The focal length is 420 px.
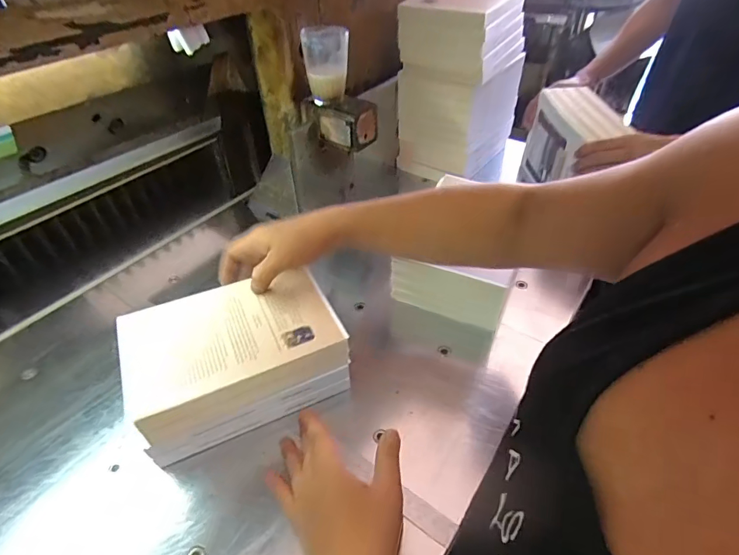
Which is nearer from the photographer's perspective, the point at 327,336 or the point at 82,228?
the point at 327,336

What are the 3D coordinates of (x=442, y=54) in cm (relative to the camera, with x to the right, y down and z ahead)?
(11.9, -36.5, 69.7)

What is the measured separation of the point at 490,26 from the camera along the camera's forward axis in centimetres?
64.8

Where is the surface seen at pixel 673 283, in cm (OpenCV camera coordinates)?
(14.9, 0.3, 20.8)

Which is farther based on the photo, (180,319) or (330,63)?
(330,63)

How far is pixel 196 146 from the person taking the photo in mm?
682

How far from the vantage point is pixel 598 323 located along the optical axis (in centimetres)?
23.7

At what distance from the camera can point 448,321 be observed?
1.928 feet

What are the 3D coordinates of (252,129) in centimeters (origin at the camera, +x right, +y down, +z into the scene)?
(-20.2, -25.5, 73.3)

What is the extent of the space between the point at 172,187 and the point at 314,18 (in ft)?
1.438

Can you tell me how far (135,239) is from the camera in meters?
0.794

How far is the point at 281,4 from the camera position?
22.54 inches

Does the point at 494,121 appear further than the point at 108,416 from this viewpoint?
Yes

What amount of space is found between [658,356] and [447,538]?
289 millimetres

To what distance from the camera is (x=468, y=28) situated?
64.7 cm

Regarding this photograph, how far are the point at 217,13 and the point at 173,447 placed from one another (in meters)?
0.480

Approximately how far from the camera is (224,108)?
2.230 feet

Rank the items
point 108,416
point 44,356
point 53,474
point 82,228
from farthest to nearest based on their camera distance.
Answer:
point 82,228
point 44,356
point 108,416
point 53,474

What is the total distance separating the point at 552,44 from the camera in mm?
1689

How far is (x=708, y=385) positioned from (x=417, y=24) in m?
0.672

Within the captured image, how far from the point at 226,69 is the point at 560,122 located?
51.4 cm

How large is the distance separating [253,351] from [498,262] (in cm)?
26.9

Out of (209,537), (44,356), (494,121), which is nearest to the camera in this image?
(209,537)
